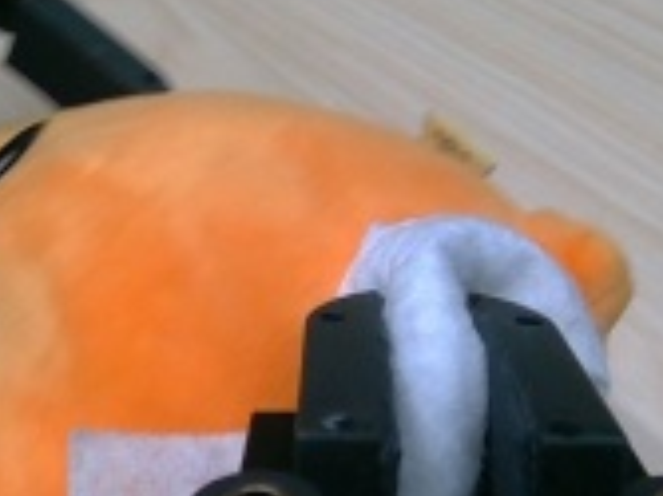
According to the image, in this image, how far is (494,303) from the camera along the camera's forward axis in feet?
0.330

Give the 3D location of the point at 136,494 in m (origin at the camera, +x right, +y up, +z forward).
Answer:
(-0.023, -0.029, 0.100)

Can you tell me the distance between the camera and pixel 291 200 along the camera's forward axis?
0.395 ft

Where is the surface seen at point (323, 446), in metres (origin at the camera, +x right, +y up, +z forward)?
(-0.001, -0.017, 0.072)

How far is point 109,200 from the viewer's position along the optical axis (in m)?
0.139

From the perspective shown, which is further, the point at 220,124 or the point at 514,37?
the point at 514,37

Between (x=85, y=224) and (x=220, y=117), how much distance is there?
28 millimetres

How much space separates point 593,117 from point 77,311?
0.194 metres

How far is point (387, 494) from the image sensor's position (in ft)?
0.239

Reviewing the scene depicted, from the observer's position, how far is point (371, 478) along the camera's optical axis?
2.83 inches

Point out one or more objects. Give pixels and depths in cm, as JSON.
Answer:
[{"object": "folded white wipe", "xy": [434, 363], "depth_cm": 8.7}]

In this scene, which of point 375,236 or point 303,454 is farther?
point 375,236

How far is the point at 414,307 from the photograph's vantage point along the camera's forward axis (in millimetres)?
93

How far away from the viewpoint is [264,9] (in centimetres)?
33.4

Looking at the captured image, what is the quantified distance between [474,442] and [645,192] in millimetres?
186

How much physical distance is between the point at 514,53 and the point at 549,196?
2.77 inches

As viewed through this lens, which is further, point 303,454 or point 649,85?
point 649,85

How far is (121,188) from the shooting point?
0.139m
